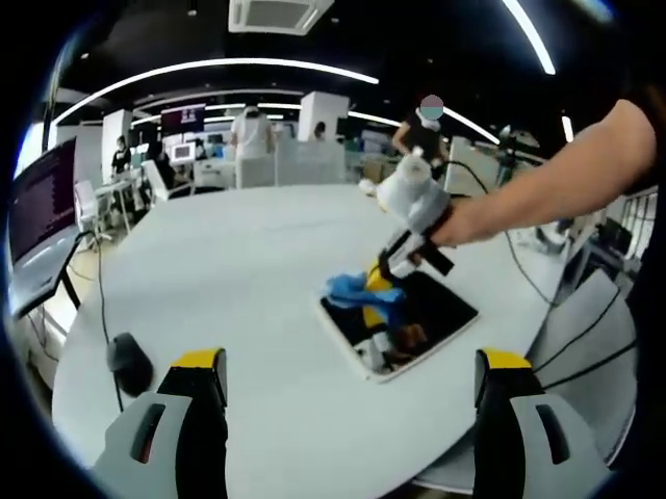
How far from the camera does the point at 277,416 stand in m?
0.17

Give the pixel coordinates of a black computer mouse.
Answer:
(129, 356)

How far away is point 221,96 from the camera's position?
3.81 m

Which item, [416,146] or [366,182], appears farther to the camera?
[416,146]

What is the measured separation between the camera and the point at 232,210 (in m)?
0.69

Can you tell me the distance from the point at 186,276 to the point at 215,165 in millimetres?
2561

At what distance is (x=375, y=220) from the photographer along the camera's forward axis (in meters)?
0.71

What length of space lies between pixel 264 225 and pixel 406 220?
1.493 feet

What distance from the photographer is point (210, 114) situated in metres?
4.00

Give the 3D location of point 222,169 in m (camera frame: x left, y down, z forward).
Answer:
(1.480, -1.020, 2.239)

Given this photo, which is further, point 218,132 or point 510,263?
point 218,132

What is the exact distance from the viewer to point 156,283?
0.30 m

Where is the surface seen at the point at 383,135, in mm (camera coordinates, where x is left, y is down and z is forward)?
(-955, -2937, 4864)

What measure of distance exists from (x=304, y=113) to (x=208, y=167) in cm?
352.3

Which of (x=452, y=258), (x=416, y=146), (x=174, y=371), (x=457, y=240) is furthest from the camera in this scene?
(x=416, y=146)

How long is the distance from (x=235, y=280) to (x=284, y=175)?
93.4 cm

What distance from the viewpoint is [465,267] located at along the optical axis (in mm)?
476

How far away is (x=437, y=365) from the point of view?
0.772 feet

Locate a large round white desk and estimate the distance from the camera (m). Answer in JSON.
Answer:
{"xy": [229, 270], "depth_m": 0.376}
